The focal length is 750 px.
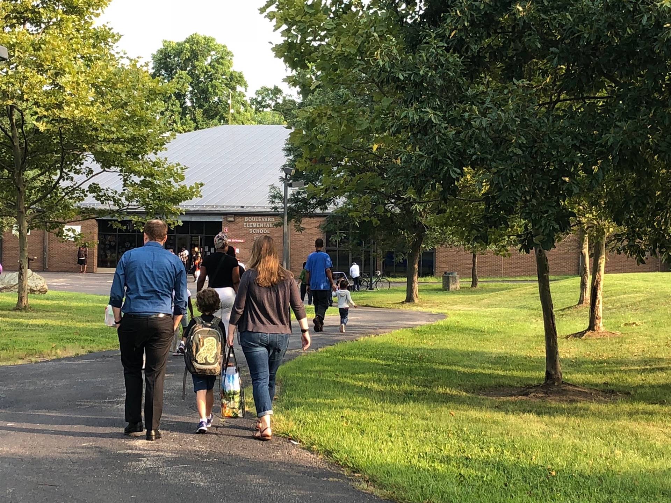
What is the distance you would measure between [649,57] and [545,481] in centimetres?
349

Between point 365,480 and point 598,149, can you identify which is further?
point 598,149

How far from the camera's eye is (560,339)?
51.0 ft

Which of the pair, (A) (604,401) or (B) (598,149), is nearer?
(B) (598,149)

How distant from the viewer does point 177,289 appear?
20.7 ft

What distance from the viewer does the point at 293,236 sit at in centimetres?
4478

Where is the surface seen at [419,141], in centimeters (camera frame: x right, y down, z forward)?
(74, -97, 665)

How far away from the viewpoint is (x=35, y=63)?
16.8 m

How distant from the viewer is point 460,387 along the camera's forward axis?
9273mm

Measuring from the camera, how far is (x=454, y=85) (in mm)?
6922

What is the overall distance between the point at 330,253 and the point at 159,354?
4004 centimetres

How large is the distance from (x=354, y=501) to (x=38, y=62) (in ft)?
49.2

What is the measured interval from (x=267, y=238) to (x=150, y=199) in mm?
13911

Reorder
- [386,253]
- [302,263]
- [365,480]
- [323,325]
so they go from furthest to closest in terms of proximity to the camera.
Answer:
[302,263] → [386,253] → [323,325] → [365,480]

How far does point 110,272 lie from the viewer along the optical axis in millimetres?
46938

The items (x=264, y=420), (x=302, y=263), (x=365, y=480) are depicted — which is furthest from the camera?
(x=302, y=263)

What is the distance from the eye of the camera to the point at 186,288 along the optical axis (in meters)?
6.59

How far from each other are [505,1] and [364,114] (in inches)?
97.3

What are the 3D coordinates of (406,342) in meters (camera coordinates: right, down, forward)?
(1.33, 1.72, 14.13)

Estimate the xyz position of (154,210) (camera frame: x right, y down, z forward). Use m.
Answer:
(-4.73, -1.07, 19.70)

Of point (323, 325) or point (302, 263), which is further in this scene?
point (302, 263)

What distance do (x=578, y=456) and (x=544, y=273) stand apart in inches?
158

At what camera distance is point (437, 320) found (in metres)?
20.0
